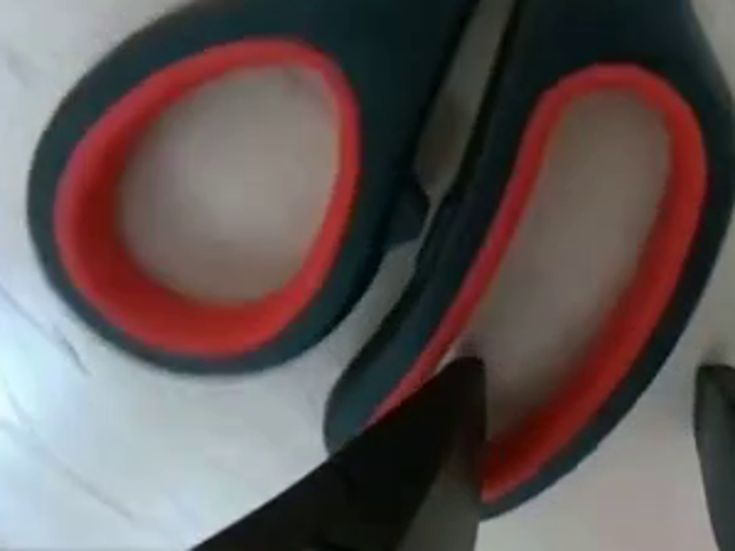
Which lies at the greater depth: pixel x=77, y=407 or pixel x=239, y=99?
Pixel x=77, y=407 is deeper.
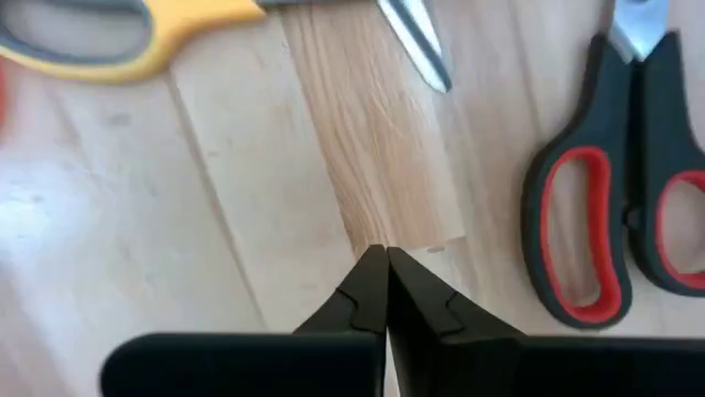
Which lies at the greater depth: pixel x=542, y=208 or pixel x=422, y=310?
Pixel x=542, y=208 is deeper.
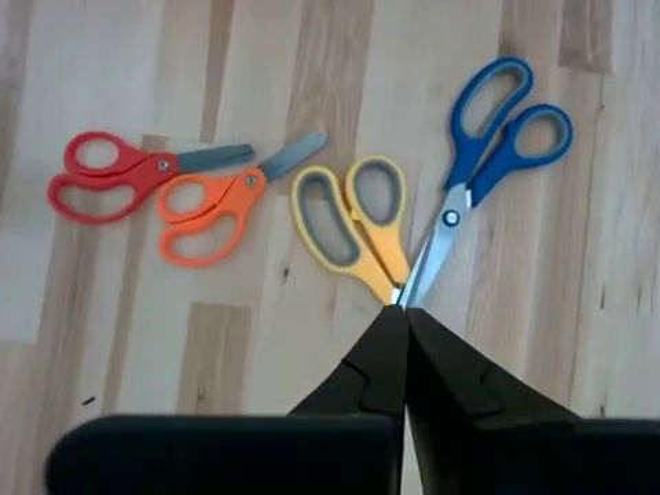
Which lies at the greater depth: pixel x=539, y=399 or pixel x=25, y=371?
Pixel x=25, y=371 is deeper.
